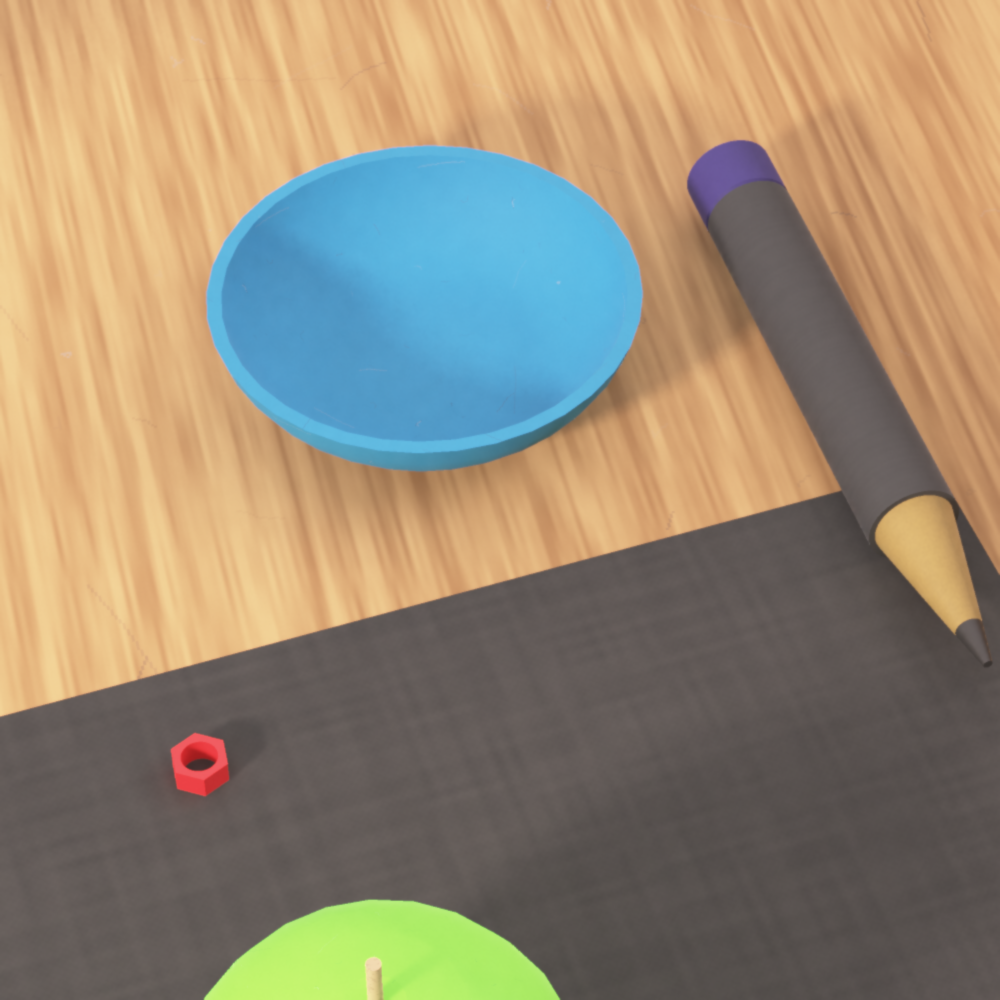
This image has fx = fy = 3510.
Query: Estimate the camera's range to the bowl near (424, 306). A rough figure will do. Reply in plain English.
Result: Depth: 727 millimetres.
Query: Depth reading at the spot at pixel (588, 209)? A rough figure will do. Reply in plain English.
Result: It's 717 millimetres away.
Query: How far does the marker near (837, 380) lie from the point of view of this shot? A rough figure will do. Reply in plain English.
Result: Around 692 millimetres.
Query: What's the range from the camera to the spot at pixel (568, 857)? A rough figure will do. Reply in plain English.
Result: I'd estimate 637 millimetres.
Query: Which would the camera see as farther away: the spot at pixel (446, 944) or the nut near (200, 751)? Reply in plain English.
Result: The nut near (200, 751) sits farther back.
